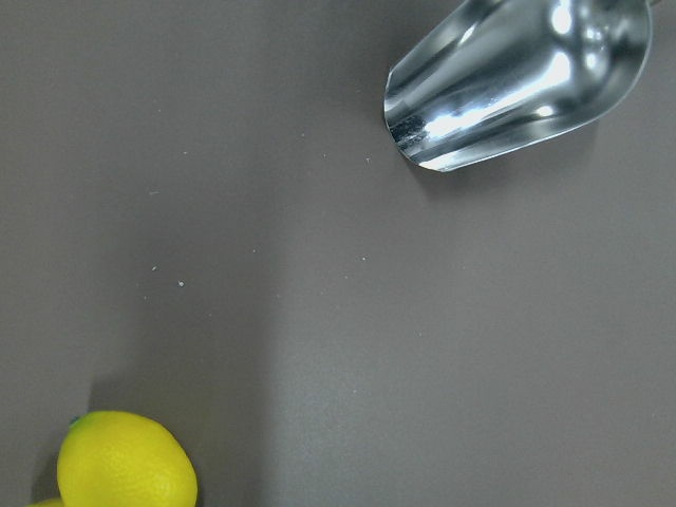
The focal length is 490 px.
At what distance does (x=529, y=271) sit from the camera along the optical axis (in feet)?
1.044

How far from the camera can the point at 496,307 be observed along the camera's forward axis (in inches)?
12.60

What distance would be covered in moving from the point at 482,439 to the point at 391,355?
8.4 cm

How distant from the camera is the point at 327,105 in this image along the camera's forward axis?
1.016ft

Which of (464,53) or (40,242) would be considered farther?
(40,242)

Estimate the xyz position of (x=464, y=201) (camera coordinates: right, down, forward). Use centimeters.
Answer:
(8.0, -3.3, 31.5)

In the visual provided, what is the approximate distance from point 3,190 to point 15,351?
0.345ft

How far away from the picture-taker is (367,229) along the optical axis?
0.316 metres

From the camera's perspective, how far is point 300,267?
0.317 meters

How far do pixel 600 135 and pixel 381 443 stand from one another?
24.5 centimetres

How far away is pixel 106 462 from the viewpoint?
0.272 m

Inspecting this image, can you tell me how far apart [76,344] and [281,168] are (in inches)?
6.99

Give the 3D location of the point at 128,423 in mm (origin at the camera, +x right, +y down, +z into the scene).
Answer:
(-125, 102, 290)

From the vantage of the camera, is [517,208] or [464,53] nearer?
[464,53]

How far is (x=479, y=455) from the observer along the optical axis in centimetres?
32.7

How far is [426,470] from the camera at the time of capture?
32.8 cm

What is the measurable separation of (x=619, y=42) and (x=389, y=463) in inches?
11.51

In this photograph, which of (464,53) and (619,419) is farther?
(619,419)

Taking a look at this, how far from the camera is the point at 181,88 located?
0.309 metres

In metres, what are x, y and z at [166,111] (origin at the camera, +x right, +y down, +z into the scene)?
(-0.110, -0.089, 0.310)

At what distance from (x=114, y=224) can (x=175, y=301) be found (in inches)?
2.49
